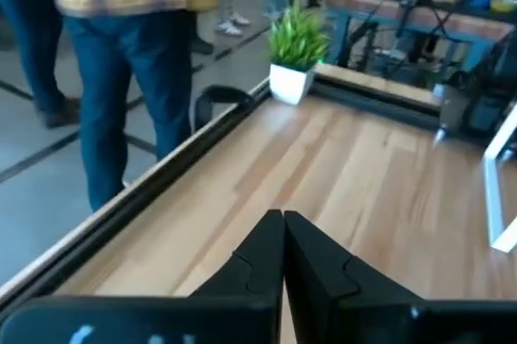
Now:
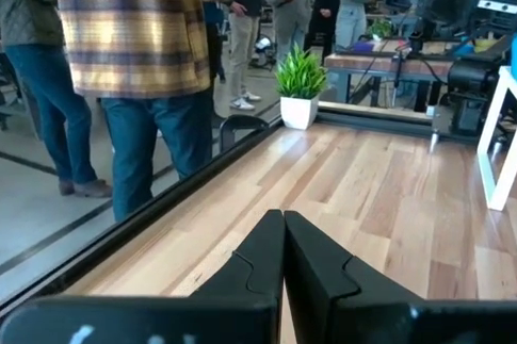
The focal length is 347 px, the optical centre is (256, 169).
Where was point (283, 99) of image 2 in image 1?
[273, 66]
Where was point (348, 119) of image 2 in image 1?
[345, 96]
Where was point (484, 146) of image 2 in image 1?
[493, 153]
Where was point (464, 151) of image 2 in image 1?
[470, 156]
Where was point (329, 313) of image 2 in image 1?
on the gripper
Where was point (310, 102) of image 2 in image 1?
[305, 76]
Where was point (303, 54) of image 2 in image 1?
[303, 15]
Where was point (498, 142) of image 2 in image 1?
[509, 149]
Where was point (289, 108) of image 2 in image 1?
[280, 78]
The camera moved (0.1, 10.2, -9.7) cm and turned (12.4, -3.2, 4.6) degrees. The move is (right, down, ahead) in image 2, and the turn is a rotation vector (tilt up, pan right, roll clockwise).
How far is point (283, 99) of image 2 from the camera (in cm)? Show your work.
Same point in image 1: (273, 66)
Lens distortion: small
Corrected for the turn = (273, 66) rotated by (-12.4, 3.2, -4.6) degrees = (286, 142)
Disparity in y = 142 - 99 = 43 px
Pixels from centre = 142 - 169 = -27 px
Depth = (focal length * move down - pixels from centre * move ahead) / disparity = (347 * 10.2 - (-27) * (-9.7)) / 43 = (3539.4 - 261.9) / 43 = 3277.5 / 43 = 76.2 cm
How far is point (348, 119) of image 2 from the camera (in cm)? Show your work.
Same point in image 1: (345, 96)
Lens distortion: small
Corrected for the turn = (345, 96) rotated by (-12.4, 3.2, -4.6) degrees = (360, 164)
Disparity in y = 164 - 119 = 45 px
Pixels from centre = 164 - 169 = -5 px
Depth = (focal length * move down - pixels from centre * move ahead) / disparity = (347 * 10.2 - (-5) * (-9.7)) / 45 = (3539.4 - 48.5) / 45 = 3490.9 / 45 = 77.6 cm
